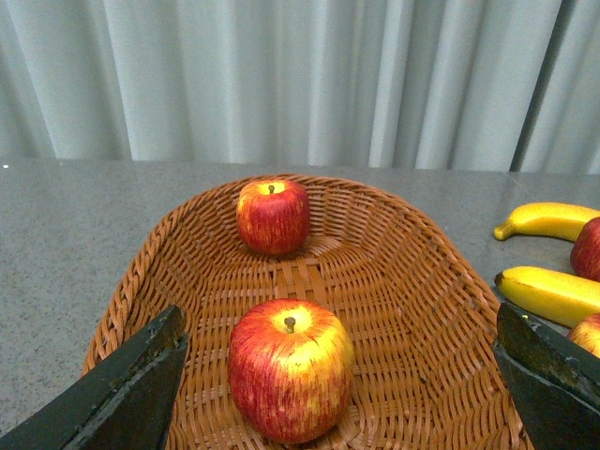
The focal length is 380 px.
To pass between the banana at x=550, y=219 and the red apple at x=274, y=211 without going around either, which side of the red apple should the fingers skim past, left or right?
Answer:
Right
Passing an item from the spot of the red apple to the spot of the banana, which image direction does it move: left or right?
Answer:
Right
